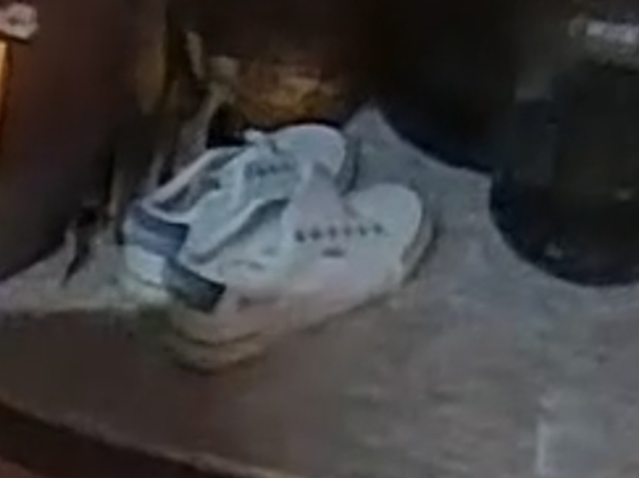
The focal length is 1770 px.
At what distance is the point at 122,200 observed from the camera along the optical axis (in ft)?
4.511

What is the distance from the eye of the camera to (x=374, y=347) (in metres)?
1.287

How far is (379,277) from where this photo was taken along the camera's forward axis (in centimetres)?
132.8

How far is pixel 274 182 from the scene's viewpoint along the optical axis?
4.424 feet

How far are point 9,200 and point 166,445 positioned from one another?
0.227 m

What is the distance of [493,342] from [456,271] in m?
0.094

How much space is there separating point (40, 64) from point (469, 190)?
0.390m

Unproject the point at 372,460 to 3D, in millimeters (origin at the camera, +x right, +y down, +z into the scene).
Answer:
(35, 149, 1199)

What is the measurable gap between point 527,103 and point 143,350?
0.346 meters

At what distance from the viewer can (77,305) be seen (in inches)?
52.38

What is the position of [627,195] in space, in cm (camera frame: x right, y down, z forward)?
(22.0, -3.1, 131.3)

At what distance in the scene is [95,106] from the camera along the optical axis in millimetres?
1336

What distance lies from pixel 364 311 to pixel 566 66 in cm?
23.2

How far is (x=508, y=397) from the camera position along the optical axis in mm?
1271

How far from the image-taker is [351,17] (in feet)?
4.797

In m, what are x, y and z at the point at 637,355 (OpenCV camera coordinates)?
(0.226, 0.084, 1.300)

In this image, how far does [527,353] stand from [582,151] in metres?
0.151

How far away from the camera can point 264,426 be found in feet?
3.985
